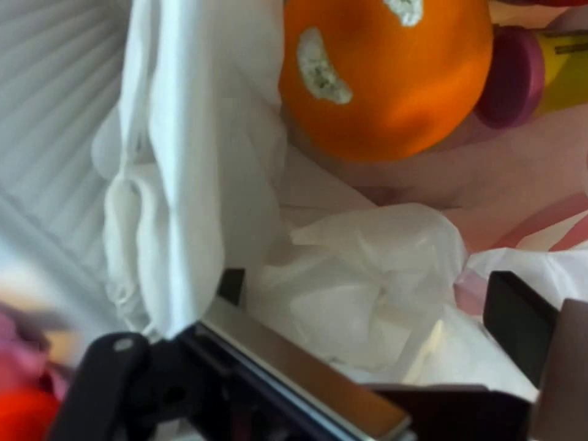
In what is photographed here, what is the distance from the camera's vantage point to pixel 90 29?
169 mm

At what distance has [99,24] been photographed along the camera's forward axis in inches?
6.90

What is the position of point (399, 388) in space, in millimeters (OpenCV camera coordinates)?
(22, 35, 95)

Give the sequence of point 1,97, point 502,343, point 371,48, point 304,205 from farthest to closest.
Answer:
point 304,205, point 371,48, point 502,343, point 1,97

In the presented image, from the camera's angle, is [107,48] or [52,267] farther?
[107,48]

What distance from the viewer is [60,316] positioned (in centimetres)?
11.7

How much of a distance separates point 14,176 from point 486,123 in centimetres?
22.8

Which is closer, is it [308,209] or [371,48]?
[371,48]

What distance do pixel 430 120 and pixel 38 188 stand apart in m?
0.170

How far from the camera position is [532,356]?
0.444 ft

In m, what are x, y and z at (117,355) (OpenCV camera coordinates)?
(-0.038, 0.029, 0.096)

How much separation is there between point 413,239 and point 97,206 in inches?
7.03

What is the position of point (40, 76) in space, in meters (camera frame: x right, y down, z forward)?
(-0.075, -0.043, 0.132)

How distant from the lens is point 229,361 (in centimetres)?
9.6

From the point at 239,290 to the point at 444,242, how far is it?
0.538ft

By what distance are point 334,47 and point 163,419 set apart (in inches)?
6.42

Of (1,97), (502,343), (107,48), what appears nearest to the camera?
(1,97)

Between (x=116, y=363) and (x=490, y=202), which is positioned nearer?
(x=116, y=363)

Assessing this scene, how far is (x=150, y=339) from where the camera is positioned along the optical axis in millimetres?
125

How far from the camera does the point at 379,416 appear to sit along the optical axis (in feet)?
0.241

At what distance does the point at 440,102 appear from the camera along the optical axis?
0.211 meters

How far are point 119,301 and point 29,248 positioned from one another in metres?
0.026

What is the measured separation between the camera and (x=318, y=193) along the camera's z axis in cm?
25.4
